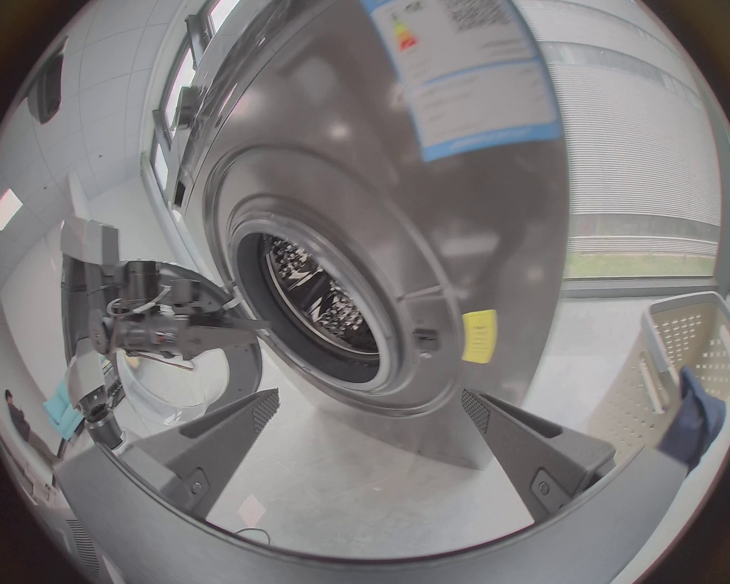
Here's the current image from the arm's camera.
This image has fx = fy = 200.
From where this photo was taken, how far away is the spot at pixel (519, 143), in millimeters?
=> Depth: 60 mm.
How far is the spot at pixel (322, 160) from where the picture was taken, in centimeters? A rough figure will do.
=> I'd estimate 12 cm.
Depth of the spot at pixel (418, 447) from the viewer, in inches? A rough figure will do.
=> Somewhere near 15 in.
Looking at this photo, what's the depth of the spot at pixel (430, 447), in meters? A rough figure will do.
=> The depth is 0.34 m.
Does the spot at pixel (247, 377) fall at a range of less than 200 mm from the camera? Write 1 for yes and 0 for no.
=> 0
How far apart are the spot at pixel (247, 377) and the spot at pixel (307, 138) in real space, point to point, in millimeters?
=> They're about 498 mm apart.
